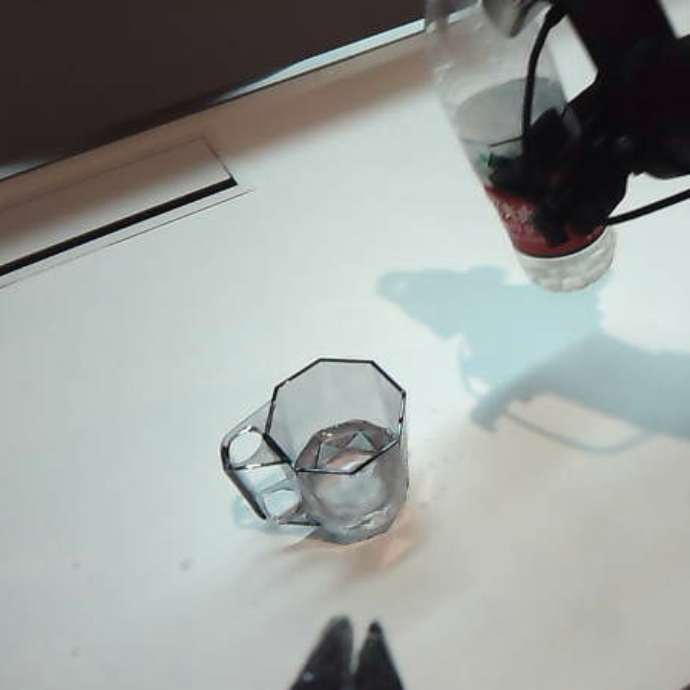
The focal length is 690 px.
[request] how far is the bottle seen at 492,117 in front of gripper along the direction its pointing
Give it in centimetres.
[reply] 30.9 centimetres.
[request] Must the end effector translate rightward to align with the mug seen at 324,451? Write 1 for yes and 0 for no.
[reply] 0
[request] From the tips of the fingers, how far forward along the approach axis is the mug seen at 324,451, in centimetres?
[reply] 32.5 centimetres.
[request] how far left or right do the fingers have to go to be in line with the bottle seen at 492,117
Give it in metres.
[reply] Right by 0.041 metres.
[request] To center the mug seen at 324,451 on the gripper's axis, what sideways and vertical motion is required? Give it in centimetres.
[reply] Left by 6.3 centimetres, down by 20.1 centimetres.
